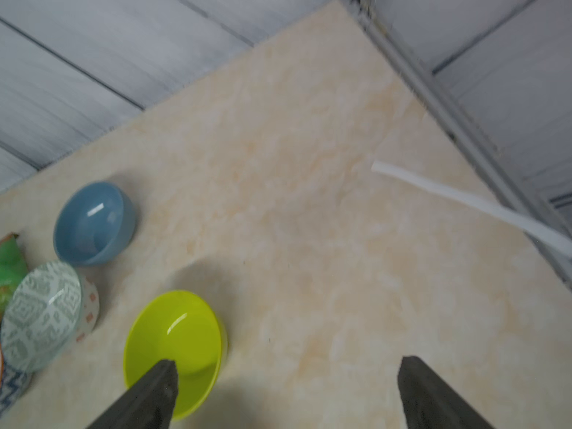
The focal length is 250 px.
Euclidean distance to the grey-green geometric bowl near (43, 310) from fingertips (centimeters) = 40.4
the lime-green bowl near (178, 331) approach depth from the gripper tips (centimeters) = 13.9
the lime-green bowl near (178, 331) left or right of hand = left
